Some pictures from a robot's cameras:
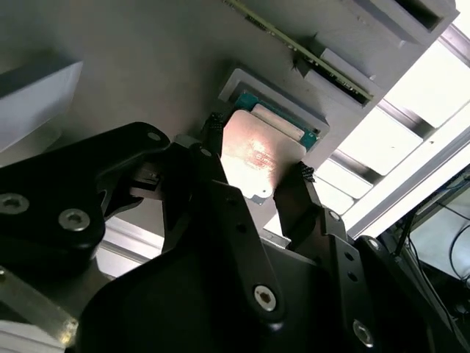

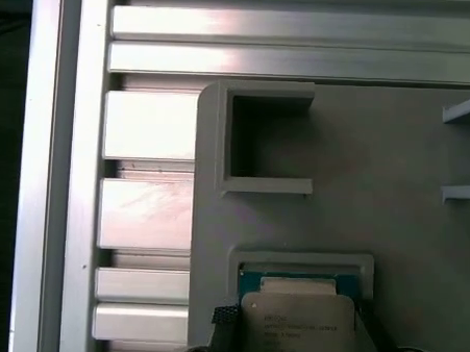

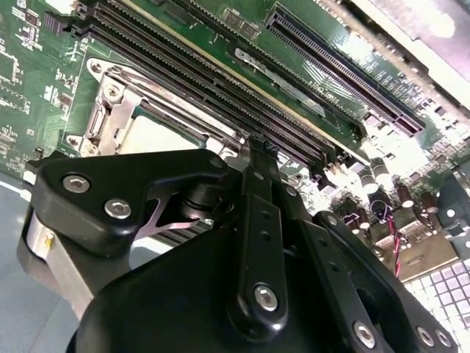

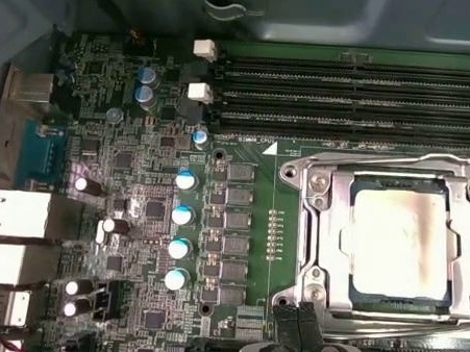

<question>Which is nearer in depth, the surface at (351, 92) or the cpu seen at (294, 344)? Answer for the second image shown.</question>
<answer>the cpu seen at (294, 344)</answer>
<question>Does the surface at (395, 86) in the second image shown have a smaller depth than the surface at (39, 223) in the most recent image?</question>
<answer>no</answer>
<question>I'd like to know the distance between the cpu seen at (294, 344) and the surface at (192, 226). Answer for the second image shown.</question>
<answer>6.4 cm</answer>
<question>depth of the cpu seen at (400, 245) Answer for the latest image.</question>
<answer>16.6 cm</answer>
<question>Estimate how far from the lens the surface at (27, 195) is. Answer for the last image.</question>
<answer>15.9 cm</answer>
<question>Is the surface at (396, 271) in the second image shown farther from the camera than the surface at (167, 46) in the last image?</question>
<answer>no</answer>
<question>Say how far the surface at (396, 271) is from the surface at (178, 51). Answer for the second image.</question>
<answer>13.8 cm</answer>
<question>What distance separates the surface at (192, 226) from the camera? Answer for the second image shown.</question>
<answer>18.1 cm</answer>
